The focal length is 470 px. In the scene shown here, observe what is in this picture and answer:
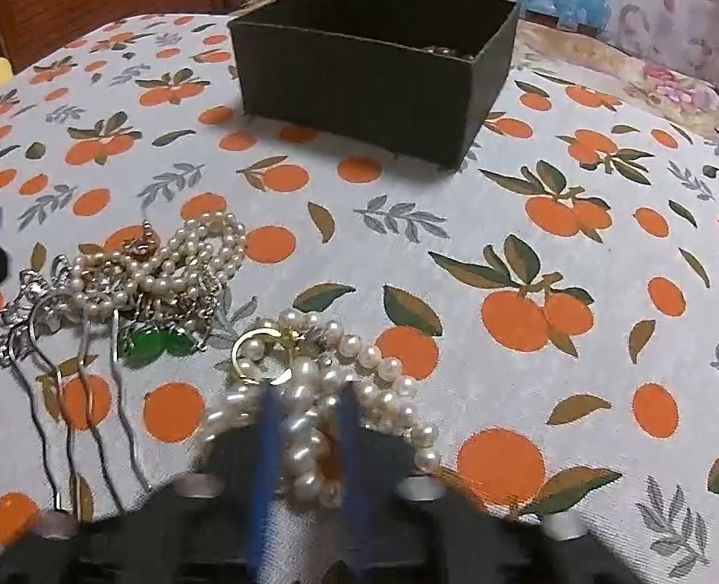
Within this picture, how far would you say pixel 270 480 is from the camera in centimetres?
8.4

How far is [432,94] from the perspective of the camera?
0.628 ft

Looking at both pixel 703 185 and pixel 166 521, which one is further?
pixel 703 185

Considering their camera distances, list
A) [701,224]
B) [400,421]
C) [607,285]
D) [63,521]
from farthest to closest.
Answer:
[701,224]
[607,285]
[400,421]
[63,521]

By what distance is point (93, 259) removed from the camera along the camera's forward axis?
0.16 metres

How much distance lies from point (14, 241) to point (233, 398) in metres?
0.15

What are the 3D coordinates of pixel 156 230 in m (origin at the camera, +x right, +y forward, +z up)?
(-0.086, 0.187, 0.026)

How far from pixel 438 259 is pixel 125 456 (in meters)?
0.13

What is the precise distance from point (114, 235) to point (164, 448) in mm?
105

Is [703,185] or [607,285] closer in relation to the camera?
[607,285]

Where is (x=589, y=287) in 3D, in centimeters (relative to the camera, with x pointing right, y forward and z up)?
(9.2, 17.3, 0.1)

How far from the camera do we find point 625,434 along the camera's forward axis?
0.438 feet

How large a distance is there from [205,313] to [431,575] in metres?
0.12

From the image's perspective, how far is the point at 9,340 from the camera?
0.14 m

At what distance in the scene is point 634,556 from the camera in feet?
0.35

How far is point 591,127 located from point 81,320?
0.951 ft

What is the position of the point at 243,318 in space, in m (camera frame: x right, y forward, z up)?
(-0.040, 0.160, -0.009)

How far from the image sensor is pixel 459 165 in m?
0.21

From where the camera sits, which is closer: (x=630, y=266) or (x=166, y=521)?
(x=166, y=521)

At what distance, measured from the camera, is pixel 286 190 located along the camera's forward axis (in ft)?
0.67

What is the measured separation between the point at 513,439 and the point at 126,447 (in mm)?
119

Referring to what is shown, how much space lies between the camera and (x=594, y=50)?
107.2 centimetres

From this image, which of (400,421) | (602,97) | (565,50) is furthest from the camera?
(565,50)
